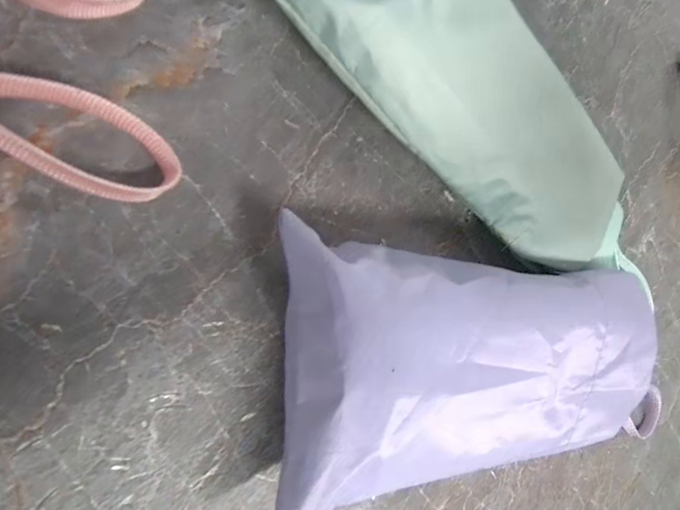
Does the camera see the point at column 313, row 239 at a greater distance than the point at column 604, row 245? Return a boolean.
false
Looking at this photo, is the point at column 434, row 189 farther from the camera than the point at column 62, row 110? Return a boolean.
true
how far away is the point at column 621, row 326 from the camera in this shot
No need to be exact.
8 inches
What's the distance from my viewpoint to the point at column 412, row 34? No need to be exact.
7 inches
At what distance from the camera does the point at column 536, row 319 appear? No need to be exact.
7 inches
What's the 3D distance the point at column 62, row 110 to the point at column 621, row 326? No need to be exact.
8 inches
